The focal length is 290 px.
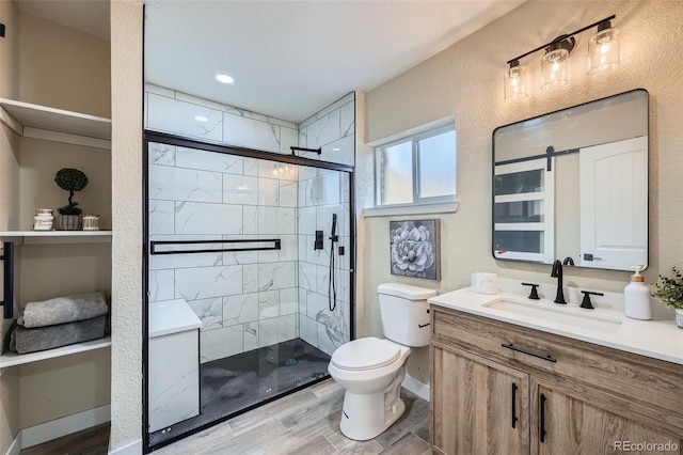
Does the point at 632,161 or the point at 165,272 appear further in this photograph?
the point at 165,272

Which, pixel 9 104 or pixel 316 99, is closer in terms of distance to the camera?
pixel 9 104

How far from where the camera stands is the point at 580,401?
3.52 feet

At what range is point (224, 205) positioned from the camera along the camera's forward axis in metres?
2.72

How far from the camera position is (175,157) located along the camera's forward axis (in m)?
2.48

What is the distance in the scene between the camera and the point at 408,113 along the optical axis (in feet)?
7.34

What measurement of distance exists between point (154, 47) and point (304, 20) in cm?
109

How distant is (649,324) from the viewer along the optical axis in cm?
115

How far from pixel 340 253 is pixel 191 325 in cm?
134

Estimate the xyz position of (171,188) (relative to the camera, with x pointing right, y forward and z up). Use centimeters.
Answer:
(-146, 248, 33)

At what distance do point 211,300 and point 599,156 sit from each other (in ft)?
9.55

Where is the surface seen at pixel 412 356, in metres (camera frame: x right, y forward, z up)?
(0.55, 2.23, -0.99)

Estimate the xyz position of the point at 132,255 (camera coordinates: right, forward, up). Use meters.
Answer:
(-1.12, 1.56, -0.15)

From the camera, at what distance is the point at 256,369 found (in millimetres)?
2555

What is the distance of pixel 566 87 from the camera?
1479 millimetres

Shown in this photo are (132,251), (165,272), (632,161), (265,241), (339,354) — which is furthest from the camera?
(265,241)

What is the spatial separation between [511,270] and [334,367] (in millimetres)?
1189

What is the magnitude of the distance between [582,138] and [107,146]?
8.82 feet

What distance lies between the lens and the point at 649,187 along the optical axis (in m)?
1.24

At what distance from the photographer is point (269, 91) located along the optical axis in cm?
256

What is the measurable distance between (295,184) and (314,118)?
749 mm

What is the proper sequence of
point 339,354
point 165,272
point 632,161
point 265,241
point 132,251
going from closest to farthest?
1. point 632,161
2. point 132,251
3. point 339,354
4. point 165,272
5. point 265,241

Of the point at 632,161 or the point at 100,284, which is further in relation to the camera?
the point at 100,284
